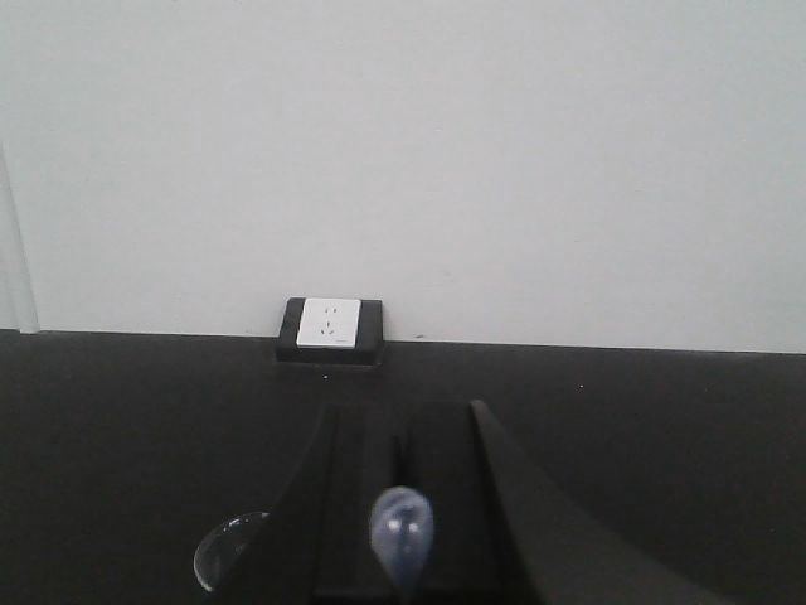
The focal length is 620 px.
What's the wall socket at pixel (329, 322)'s width in inches? A rough figure will do.
Answer:
3 inches
How far is the wall socket at pixel (329, 322) from where the picture was taken in inches? A rough figure will do.
Answer:
35 inches
